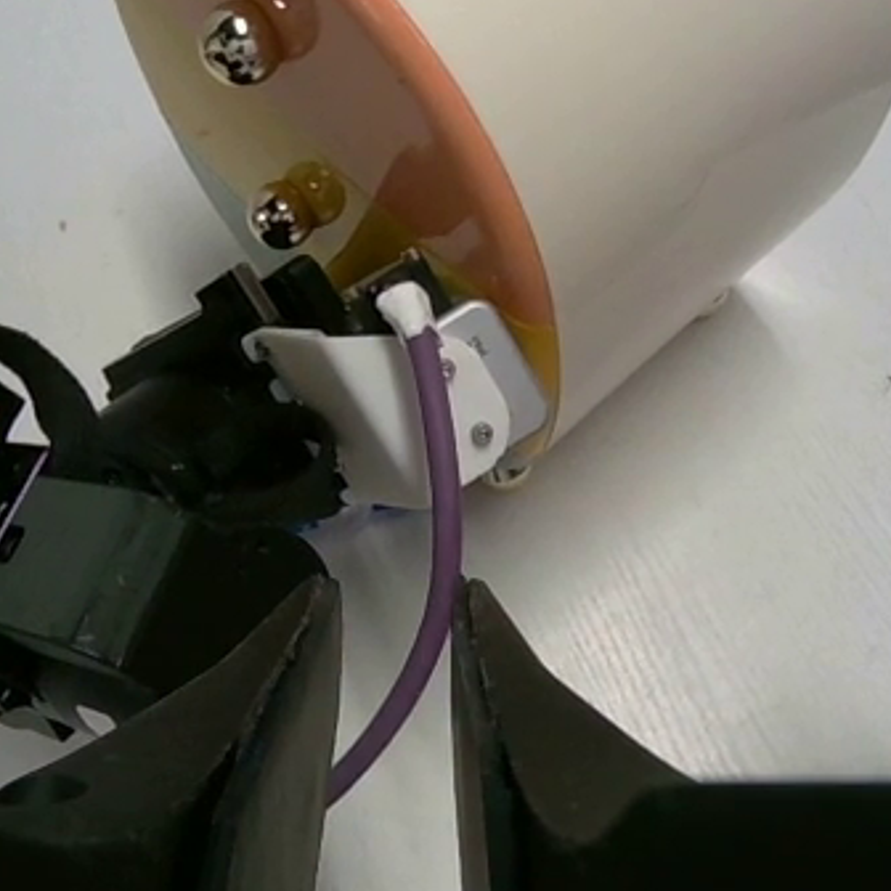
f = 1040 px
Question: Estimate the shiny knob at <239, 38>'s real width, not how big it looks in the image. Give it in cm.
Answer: approx. 2.1 centimetres

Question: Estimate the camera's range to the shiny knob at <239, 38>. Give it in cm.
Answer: approx. 26.2 centimetres

